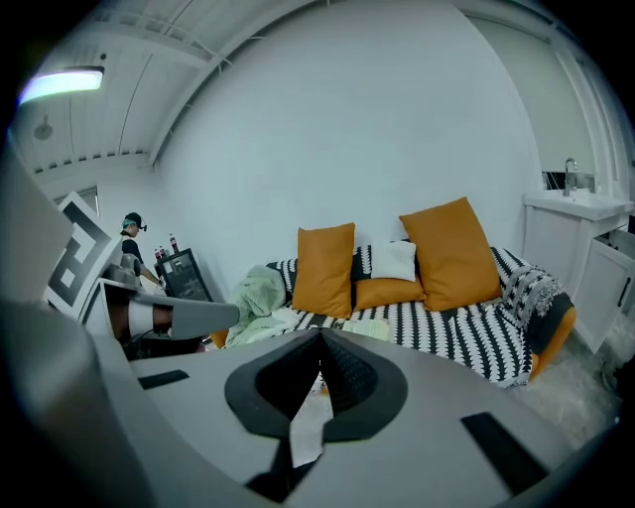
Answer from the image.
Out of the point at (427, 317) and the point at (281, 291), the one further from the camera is the point at (281, 291).
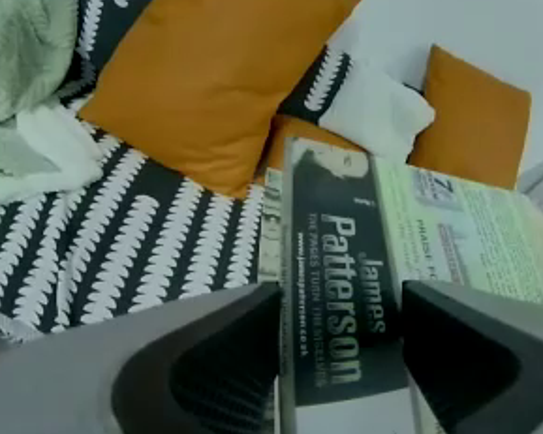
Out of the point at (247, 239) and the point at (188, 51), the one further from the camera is the point at (247, 239).
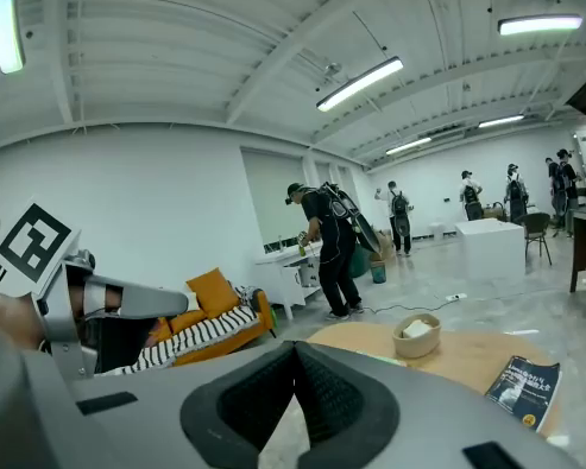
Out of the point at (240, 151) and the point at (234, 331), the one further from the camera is the point at (240, 151).
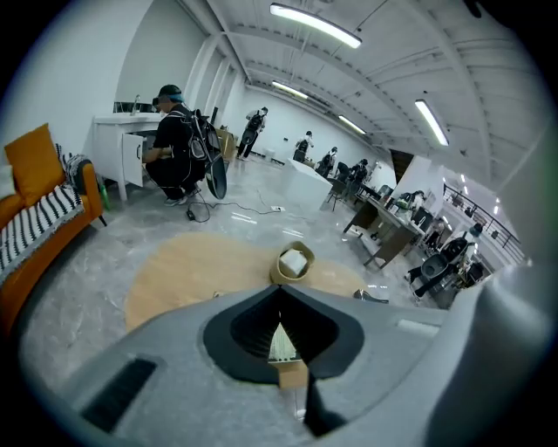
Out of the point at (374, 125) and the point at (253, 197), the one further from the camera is the point at (374, 125).
